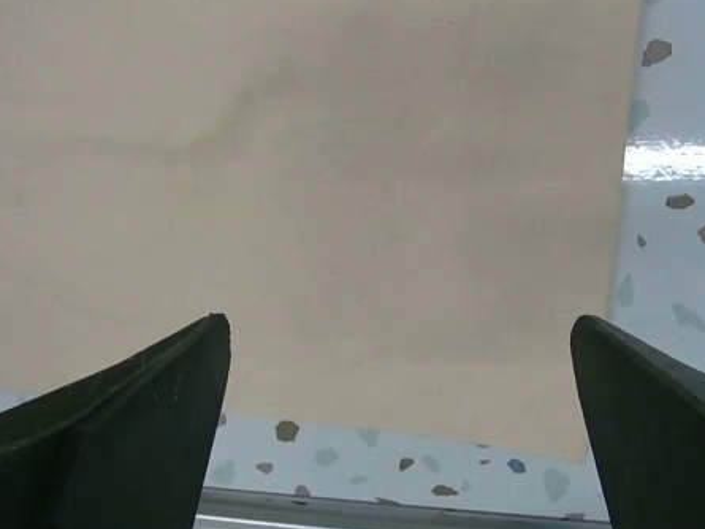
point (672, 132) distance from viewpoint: 22 cm
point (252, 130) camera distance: 26 cm
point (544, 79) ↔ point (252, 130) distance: 12 cm
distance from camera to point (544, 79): 23 cm
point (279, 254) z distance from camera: 28 cm
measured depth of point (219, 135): 27 cm
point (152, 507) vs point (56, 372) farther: point (56, 372)
